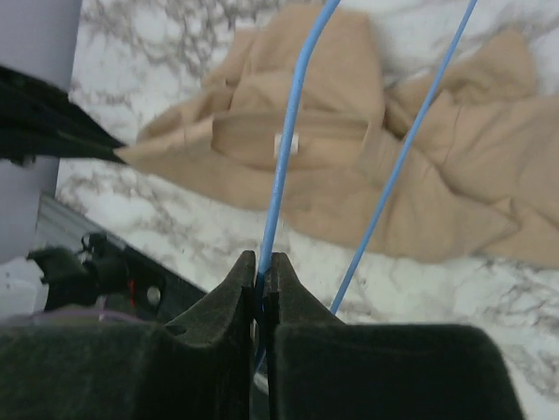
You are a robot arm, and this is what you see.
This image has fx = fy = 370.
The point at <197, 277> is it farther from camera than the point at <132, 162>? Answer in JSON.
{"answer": true}
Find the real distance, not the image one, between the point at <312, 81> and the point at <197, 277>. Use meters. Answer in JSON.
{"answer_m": 0.328}
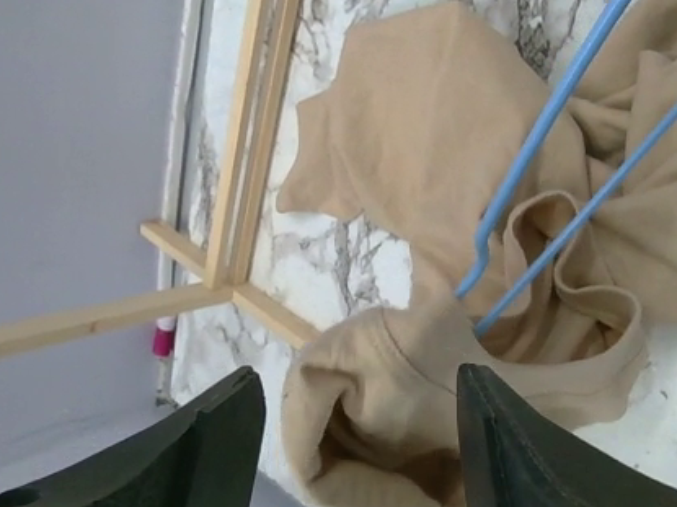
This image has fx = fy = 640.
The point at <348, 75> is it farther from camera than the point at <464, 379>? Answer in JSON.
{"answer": true}
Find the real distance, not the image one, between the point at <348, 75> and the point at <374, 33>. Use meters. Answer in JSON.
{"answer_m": 0.035}
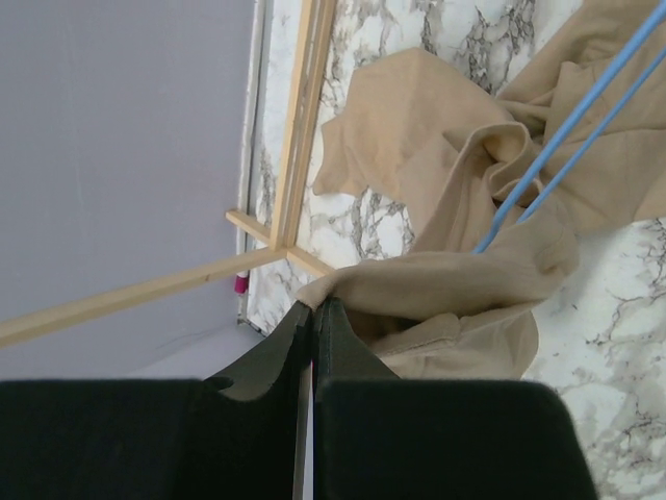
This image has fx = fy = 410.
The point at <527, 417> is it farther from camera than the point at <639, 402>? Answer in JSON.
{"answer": false}
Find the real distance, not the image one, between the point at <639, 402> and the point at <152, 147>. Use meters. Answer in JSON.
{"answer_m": 0.613}
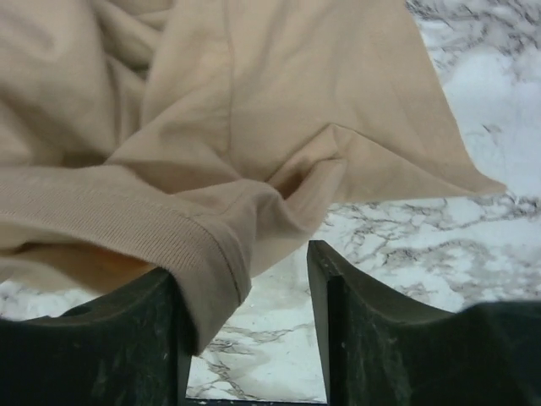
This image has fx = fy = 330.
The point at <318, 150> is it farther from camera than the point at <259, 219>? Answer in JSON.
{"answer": true}
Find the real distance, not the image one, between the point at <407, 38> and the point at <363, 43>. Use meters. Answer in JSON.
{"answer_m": 0.029}
